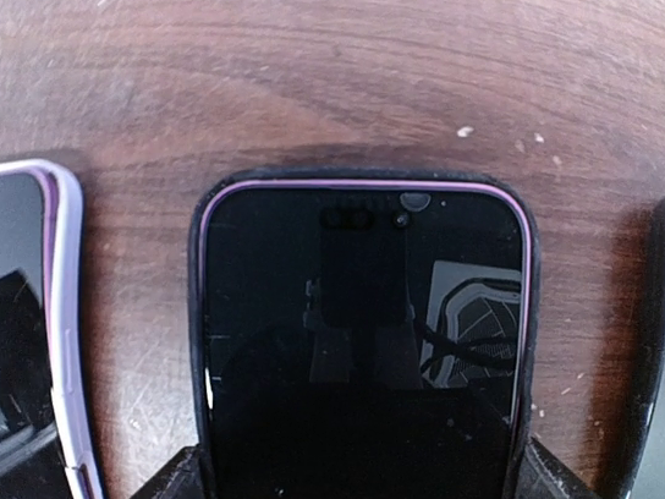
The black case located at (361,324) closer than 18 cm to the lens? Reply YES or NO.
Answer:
YES
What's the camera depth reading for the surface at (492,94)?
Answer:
approx. 10.3 cm
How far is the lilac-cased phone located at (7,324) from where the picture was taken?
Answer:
approx. 9.4 cm
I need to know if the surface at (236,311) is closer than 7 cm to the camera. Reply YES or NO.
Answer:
NO
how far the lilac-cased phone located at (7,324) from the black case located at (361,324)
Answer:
approx. 10.1 cm
